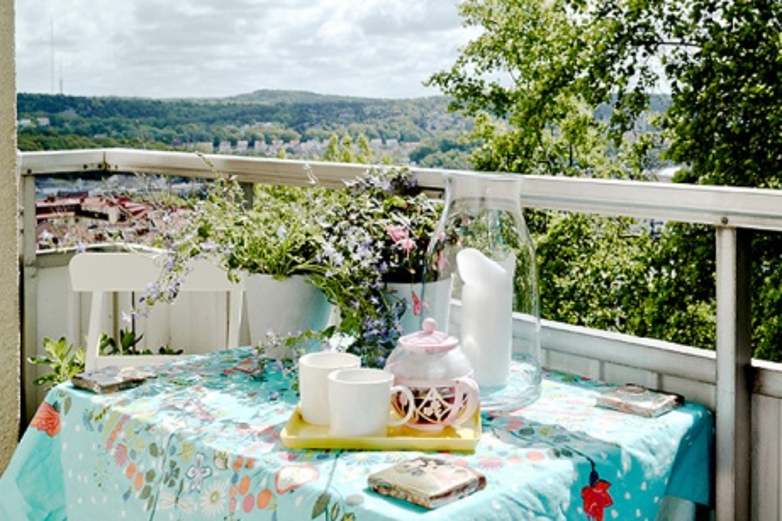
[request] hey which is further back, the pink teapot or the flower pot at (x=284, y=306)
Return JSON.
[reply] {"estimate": "flower pot"}
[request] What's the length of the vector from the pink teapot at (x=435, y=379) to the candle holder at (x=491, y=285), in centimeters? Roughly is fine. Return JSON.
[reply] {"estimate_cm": 23}
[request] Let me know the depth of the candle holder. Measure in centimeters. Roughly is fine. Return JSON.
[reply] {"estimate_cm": 238}
